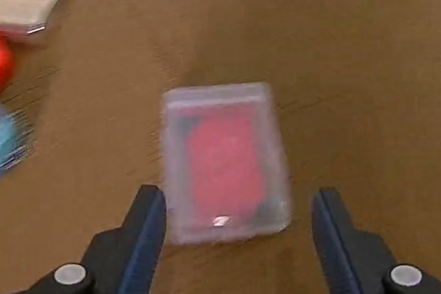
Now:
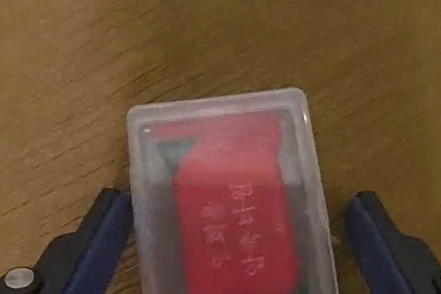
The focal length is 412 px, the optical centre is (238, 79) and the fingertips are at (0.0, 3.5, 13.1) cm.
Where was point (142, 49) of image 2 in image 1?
[174, 70]
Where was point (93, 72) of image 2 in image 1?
[140, 83]
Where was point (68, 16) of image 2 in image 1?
[121, 45]
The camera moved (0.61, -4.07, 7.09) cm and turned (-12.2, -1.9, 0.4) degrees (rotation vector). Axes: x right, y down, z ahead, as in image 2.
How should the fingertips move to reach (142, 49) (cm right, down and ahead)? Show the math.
Same point in image 1: (174, 70)
Lens distortion: small
Corrected for the turn = (174, 70) rotated by (12.2, 1.9, -0.4) degrees = (186, -19)
Parallax in y = -19 - 49 = -68 px
Pixels from centre = -19 - 79 = -98 px
Depth = (focal length × move down - pixels from centre × move ahead) / parallax = (412 × (-4.07) - (-98) × 7.09) / (-68) = (-1676.84 - (-694.82)) / (-68) = -982.02 / (-68) = 14.4 cm
Right of the camera = (x - centre x) × depth / focal length = (142 - 238) × 14.4 / 412 = -3.4 cm
Down from the camera = (y - centre y) × depth / focal length = (49 - 79) × 14.4 / 412 = -1.0 cm
Offset = (right, down, depth) - fingertips = (-3.4, -1.0, 14.4) - (0.0, 3.5, 13.1) = (-3.4, -4.5, 1.3) cm
Between the fingers? no
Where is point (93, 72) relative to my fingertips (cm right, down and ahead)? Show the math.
Same point in image 1: (140, 83)
Lens distortion: small
Corrected for the turn = (140, 83) rotated by (12.2, 1.9, -0.4) degrees = (152, -5)
Parallax in y = -5 - 72 = -77 px
Pixels from centre = -5 - 79 = -84 px
Depth = (focal length × move down - pixels from centre × move ahead) / parallax = (412 × (-4.07) - (-84) × 7.09) / (-77) = (-1676.84 - (-595.56)) / (-77) = -1081.28 / (-77) = 14.0 cm
Right of the camera ≈ -5.1 cm
Down from the camera ≈ -0.3 cm
Offset = (right, down, depth) - fingertips = (-5.1, -0.3, 14.0) - (0.0, 3.5, 13.1) = (-5.1, -3.8, 0.9) cm
Between the fingers? no
